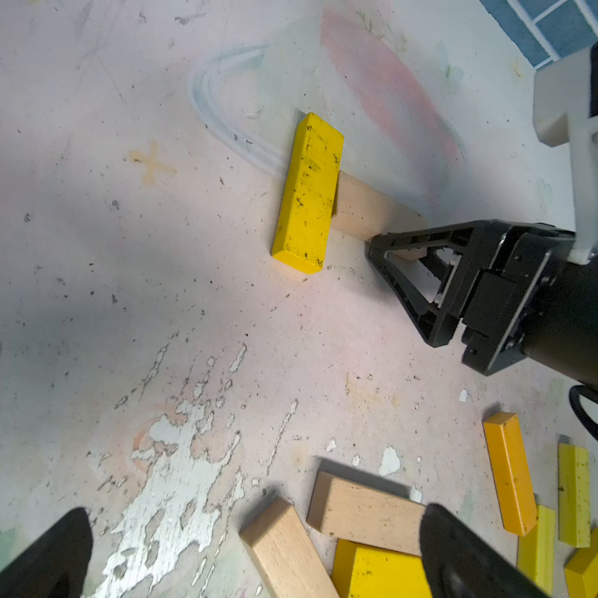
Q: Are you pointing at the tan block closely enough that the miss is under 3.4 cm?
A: No.
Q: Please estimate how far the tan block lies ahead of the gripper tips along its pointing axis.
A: 16.5 cm.
